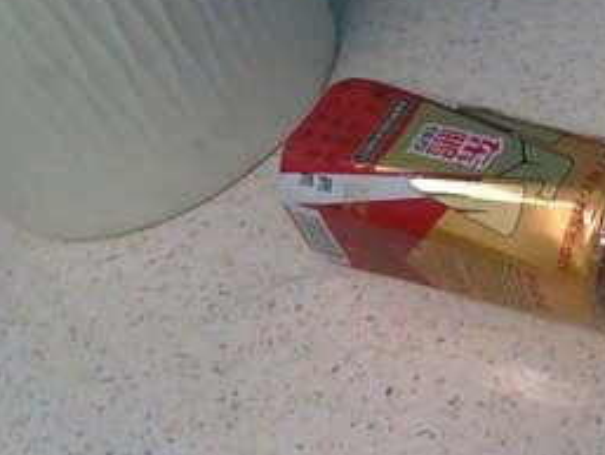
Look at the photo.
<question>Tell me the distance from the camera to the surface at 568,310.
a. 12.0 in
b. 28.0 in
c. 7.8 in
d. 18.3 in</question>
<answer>a</answer>
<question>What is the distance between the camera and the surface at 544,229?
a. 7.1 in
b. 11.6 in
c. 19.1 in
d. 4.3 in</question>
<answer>b</answer>
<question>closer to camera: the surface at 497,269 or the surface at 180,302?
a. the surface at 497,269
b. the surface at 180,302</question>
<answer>a</answer>
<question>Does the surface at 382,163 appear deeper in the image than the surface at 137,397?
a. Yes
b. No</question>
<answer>b</answer>
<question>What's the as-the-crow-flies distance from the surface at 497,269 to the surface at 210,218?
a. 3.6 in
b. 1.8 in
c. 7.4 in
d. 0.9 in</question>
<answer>c</answer>
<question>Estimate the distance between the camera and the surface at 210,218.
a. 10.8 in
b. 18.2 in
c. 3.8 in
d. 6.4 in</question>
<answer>b</answer>
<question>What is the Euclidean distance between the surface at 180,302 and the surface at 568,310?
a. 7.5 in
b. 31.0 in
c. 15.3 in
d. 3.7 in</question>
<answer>a</answer>
